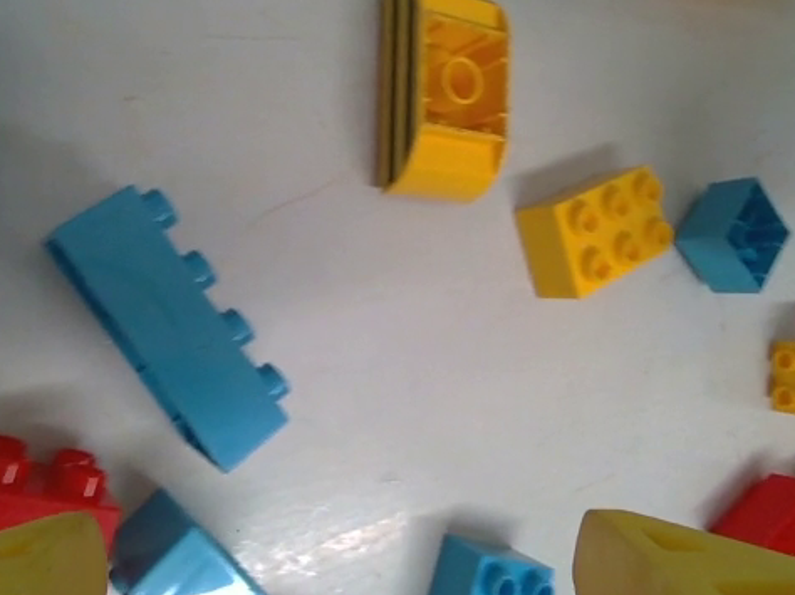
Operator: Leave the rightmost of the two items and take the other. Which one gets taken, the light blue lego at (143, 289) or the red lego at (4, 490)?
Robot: the red lego
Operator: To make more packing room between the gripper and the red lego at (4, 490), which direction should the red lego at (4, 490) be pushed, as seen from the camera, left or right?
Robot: left
